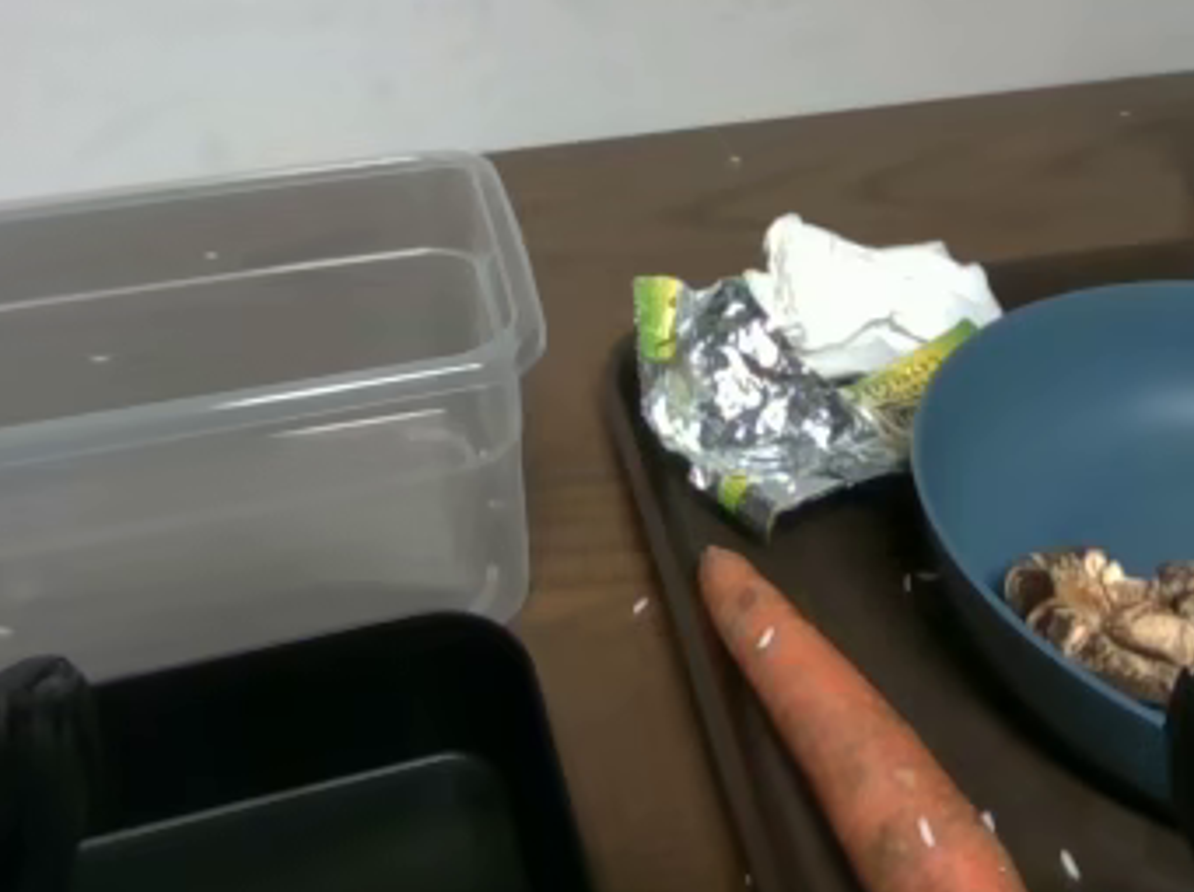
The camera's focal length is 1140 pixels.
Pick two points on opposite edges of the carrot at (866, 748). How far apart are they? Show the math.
True span: about 2.5 cm
Edge pixels: (810, 782), (906, 725)
Span in the image = sqrt((906 - 810)^2 + (782 - 725)^2) = 112 px
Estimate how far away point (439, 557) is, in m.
0.296
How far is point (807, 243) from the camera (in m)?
0.431
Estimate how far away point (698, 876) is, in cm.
25.6
